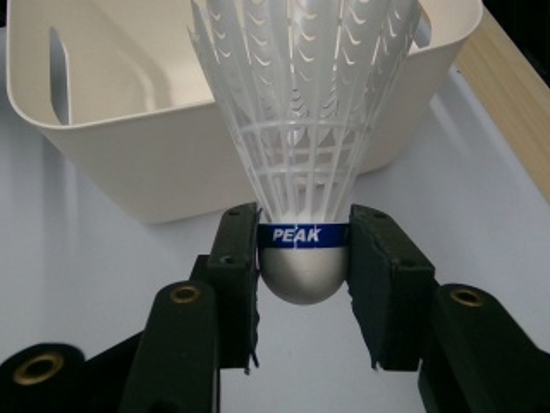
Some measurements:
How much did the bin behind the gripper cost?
Can't tell from the photo.
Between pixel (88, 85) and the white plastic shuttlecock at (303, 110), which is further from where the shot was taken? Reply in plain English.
Pixel (88, 85) is more distant.
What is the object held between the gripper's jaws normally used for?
Playing badminton
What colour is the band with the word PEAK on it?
Blue
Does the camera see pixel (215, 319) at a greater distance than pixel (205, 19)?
No.
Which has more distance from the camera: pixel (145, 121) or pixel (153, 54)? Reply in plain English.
Pixel (153, 54) is the more distant one.
